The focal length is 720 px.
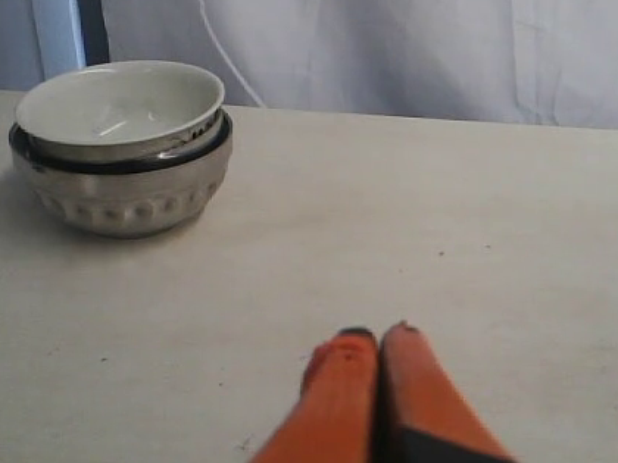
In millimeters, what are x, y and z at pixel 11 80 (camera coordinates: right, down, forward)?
(-341, -175, 862)

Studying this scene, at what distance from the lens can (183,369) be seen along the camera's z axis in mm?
386

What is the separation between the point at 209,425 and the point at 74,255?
0.171 m

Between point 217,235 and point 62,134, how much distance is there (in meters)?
0.120

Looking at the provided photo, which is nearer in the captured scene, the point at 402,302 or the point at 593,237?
the point at 402,302

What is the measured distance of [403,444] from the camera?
3.26 inches

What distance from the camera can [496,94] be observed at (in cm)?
72.6

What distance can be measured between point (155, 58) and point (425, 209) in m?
0.364

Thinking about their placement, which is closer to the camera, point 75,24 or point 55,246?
point 55,246

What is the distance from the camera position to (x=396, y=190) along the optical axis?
0.561 m

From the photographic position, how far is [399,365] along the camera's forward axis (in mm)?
101

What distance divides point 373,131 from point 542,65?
0.196 meters

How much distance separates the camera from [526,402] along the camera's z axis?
36.9 cm

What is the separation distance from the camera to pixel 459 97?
2.403 feet

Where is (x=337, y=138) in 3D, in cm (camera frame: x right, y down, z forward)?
(2.5, -8.3, 64.1)

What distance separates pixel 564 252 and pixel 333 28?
1.140 feet

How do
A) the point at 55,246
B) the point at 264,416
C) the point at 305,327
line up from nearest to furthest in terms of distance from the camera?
1. the point at 264,416
2. the point at 305,327
3. the point at 55,246

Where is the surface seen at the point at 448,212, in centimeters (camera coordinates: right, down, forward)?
(10.4, -1.4, 53.3)

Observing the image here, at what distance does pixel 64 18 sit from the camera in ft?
2.671

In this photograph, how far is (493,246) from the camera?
0.495m

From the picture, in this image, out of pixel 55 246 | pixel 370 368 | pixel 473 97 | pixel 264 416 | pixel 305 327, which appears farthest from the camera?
pixel 473 97

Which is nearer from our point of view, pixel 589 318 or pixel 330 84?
pixel 589 318

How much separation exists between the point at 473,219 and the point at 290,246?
0.458ft
